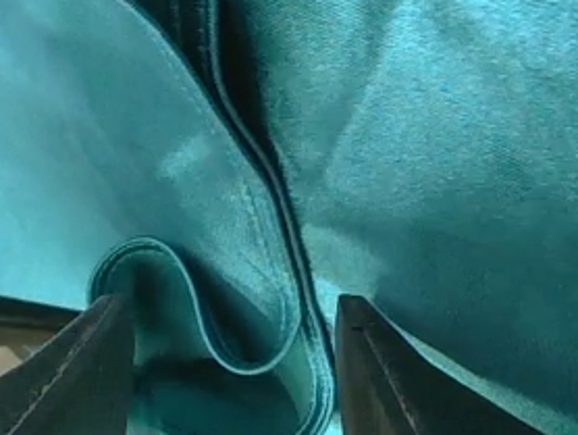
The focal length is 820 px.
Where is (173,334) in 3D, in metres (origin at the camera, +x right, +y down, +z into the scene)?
(-0.032, 0.032, 0.223)

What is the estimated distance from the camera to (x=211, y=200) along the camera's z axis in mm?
175

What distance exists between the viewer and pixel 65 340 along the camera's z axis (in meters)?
0.118

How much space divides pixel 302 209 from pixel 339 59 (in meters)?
0.041

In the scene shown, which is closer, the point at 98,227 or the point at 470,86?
the point at 470,86

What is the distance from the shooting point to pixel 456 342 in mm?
145

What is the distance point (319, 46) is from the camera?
0.381 ft

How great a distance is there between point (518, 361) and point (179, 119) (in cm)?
7.9

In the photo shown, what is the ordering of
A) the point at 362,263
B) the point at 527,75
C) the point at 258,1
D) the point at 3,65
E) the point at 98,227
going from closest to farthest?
the point at 527,75 → the point at 258,1 → the point at 362,263 → the point at 3,65 → the point at 98,227

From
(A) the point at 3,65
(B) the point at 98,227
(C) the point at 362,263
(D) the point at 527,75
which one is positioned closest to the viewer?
(D) the point at 527,75

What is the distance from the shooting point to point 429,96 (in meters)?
0.106

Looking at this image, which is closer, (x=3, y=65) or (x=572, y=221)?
(x=572, y=221)

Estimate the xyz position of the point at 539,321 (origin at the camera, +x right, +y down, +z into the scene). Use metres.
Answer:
(0.038, 0.016, 0.124)

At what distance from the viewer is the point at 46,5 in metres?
0.174

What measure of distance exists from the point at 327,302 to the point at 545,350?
51mm

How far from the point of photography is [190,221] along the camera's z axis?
0.623 feet

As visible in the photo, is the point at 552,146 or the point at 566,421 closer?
the point at 552,146

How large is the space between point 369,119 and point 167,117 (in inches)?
2.40

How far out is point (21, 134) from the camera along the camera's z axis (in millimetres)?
240

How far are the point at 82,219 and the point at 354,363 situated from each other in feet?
0.479

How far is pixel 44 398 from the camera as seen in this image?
95 mm

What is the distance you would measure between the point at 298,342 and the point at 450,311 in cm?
5.5

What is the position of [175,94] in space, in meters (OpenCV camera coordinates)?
(-0.022, -0.024, 0.158)
